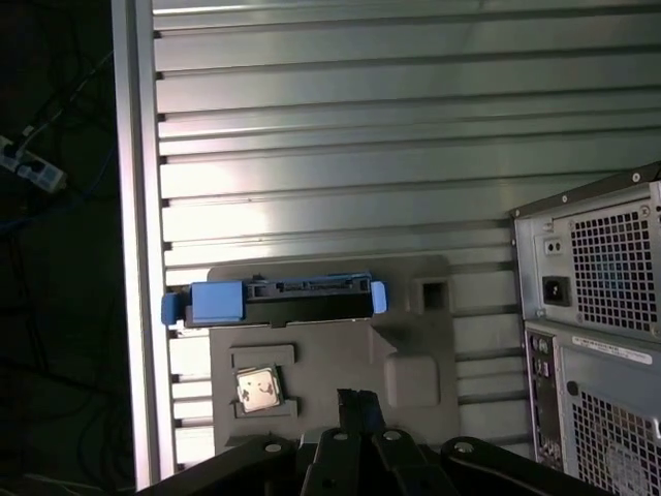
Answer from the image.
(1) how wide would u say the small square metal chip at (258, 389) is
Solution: Probably around 1.5in.
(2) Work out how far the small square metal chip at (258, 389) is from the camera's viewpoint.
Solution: That's 13.6in.
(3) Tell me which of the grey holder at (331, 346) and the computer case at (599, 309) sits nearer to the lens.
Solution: The computer case is closer.
